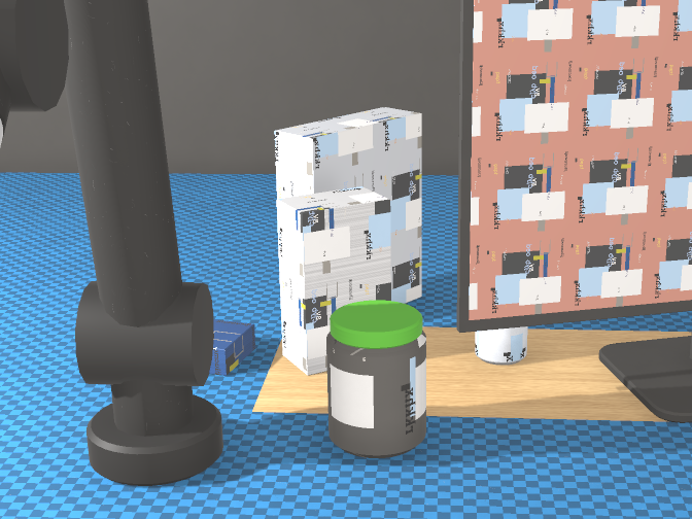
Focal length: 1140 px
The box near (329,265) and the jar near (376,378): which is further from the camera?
box
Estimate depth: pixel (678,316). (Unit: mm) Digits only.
1258
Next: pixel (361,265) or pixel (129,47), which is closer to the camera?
pixel (129,47)
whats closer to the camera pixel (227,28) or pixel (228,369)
pixel (228,369)
